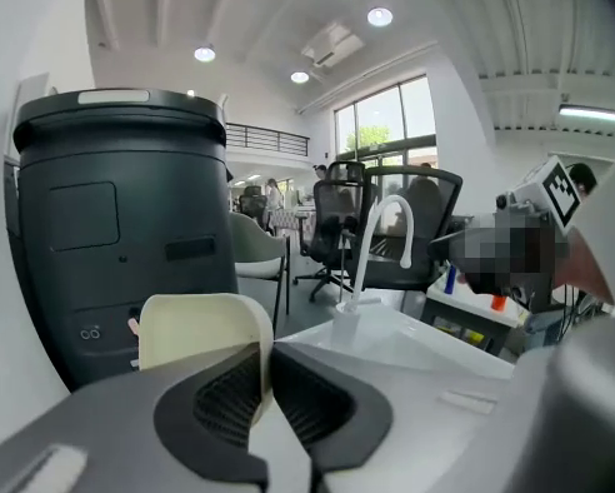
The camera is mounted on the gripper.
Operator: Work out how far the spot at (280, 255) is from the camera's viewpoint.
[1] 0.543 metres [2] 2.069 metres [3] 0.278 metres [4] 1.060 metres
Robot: [4]
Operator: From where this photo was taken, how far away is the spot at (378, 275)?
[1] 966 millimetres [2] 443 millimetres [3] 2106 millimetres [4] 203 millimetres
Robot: [1]
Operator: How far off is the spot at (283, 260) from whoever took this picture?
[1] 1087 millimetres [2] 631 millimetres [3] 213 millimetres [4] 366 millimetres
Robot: [1]
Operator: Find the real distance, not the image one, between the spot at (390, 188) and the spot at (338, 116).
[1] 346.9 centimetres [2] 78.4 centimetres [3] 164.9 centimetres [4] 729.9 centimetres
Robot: [4]
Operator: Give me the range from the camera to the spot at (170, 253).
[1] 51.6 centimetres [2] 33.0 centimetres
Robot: [2]
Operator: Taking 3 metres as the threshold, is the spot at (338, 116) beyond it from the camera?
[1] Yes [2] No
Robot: [1]
